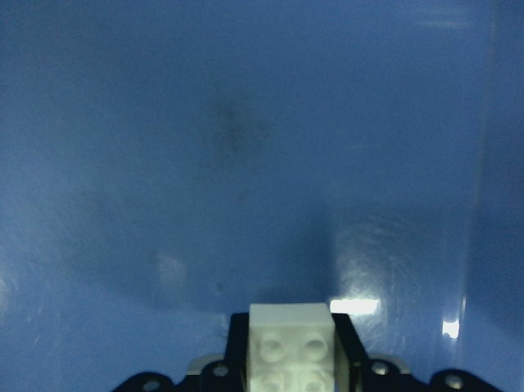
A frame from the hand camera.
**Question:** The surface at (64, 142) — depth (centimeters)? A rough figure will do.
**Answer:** Roughly 15 cm.

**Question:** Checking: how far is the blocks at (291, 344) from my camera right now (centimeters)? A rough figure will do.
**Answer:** 15 cm or so.

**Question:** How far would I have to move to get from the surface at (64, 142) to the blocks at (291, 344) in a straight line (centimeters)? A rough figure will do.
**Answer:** 12 cm

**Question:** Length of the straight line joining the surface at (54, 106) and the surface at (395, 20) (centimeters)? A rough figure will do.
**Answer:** About 14 cm, straight-line.

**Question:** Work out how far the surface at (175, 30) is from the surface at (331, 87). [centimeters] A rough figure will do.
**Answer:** Around 7 cm, point to point.

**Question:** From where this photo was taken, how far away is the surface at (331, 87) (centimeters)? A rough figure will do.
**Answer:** About 16 cm.

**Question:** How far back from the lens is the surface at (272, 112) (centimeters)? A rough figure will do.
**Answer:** It's 16 cm away.

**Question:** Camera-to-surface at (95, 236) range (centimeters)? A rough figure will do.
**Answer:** The depth is 16 cm.

